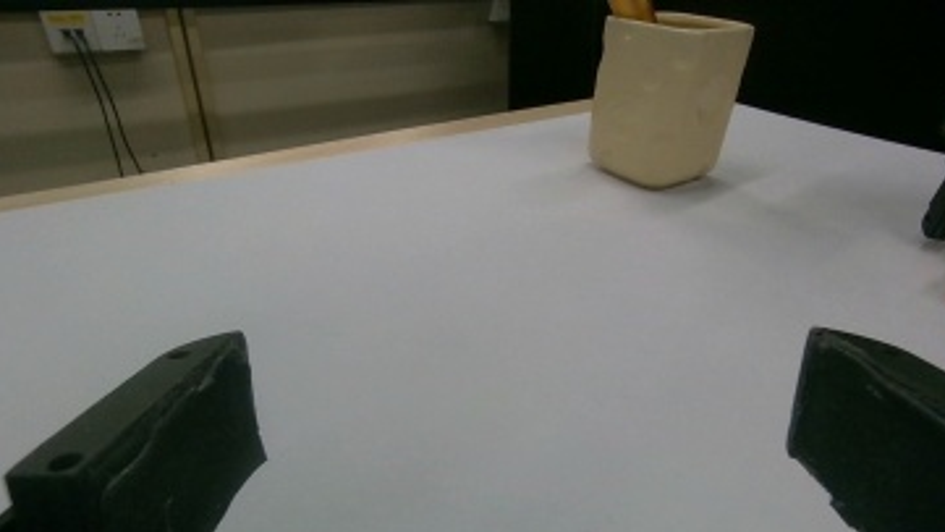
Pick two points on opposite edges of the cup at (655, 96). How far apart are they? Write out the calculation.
Actual span ≈ 10.2 cm
Opposite edges: (594, 82), (732, 114)
Apparent span = sqrt((732 - 594)^2 + (114 - 82)^2) = 142 px
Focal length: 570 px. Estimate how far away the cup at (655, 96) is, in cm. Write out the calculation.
Depth = focal length * actual span / apparent span = 570 * 10.2 / 142 = 40.9 cm
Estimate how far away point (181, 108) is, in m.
1.343
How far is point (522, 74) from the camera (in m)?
1.429
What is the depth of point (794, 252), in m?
0.346
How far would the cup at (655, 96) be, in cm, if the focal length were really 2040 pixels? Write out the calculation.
Depth = focal length * actual span / apparent span = 2040 * 10.2 / 142 = 146.5 cm
